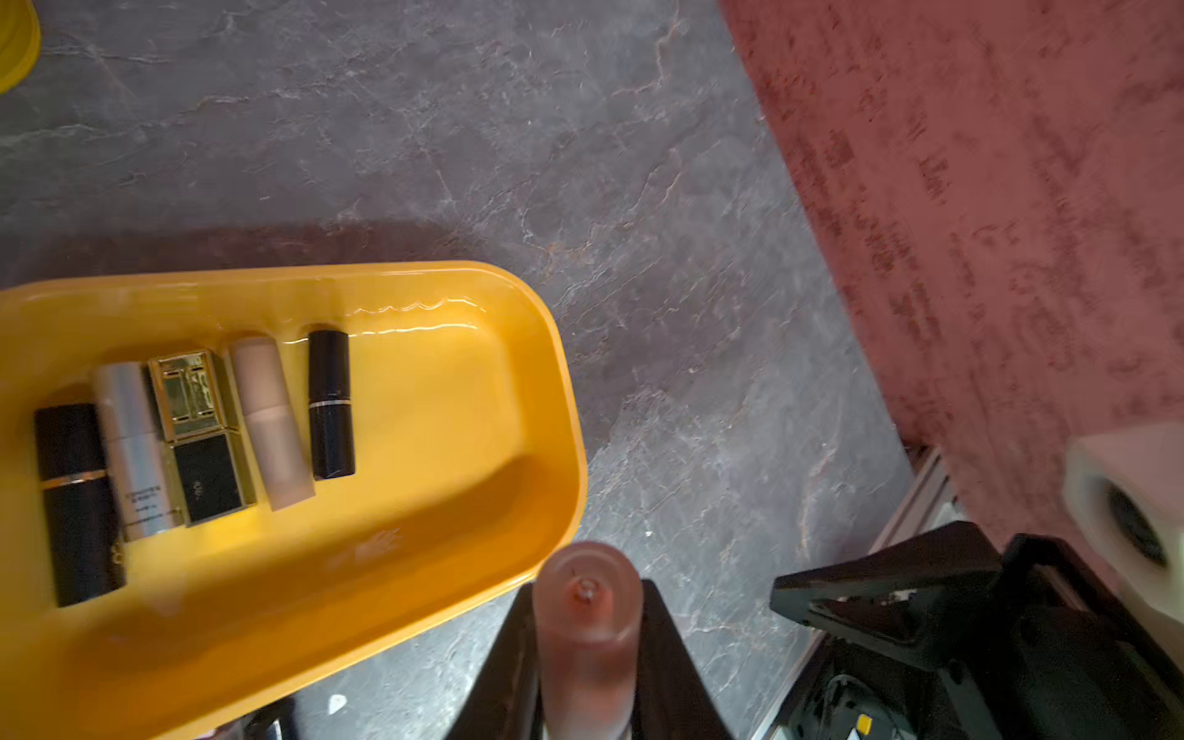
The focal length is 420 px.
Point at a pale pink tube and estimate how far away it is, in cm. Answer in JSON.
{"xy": [586, 597], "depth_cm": 7.1}
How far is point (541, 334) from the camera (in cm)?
25.6
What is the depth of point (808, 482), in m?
0.439
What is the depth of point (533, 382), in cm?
28.0
